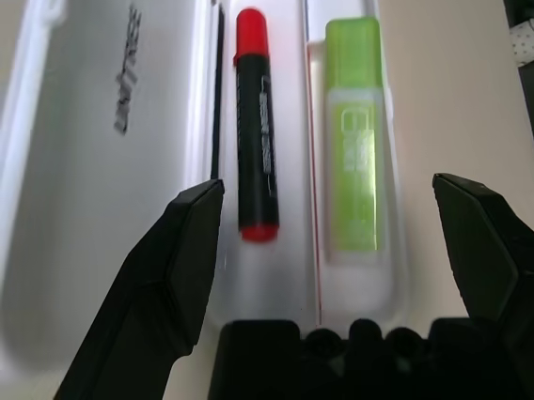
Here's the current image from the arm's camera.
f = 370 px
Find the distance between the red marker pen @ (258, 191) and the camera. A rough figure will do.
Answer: About 17 cm
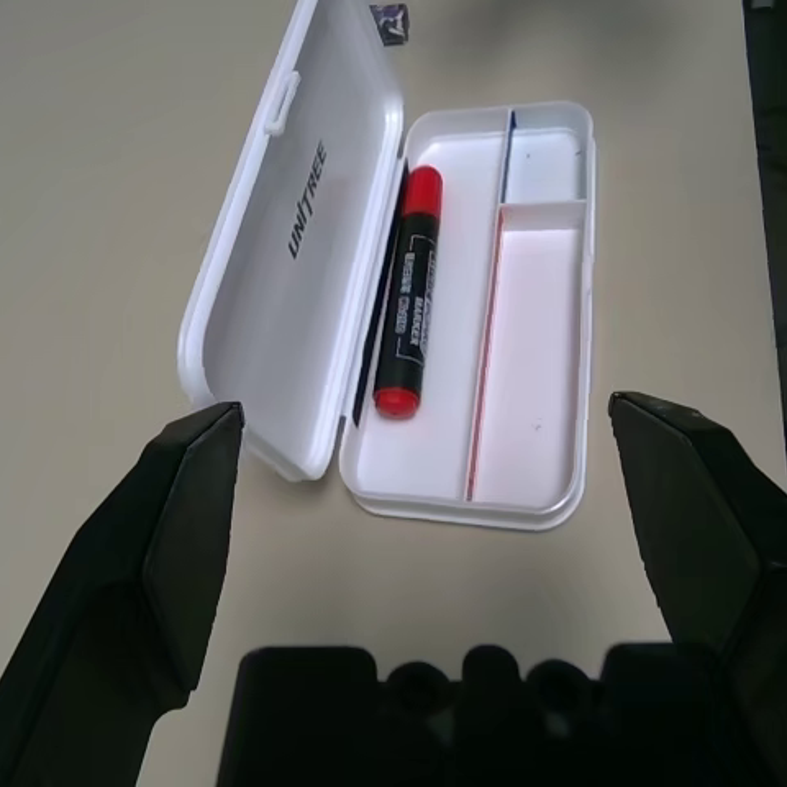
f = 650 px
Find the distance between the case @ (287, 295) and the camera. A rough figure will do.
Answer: About 22 cm
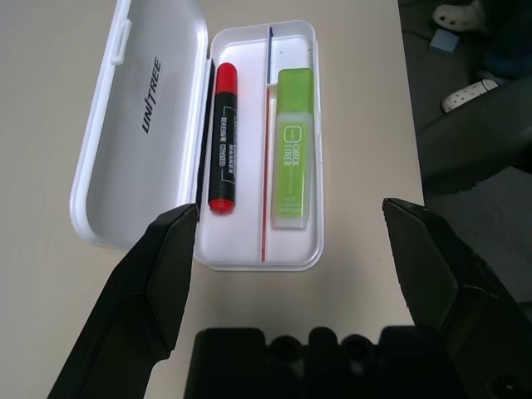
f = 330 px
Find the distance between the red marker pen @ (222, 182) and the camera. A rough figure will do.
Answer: About 22 cm
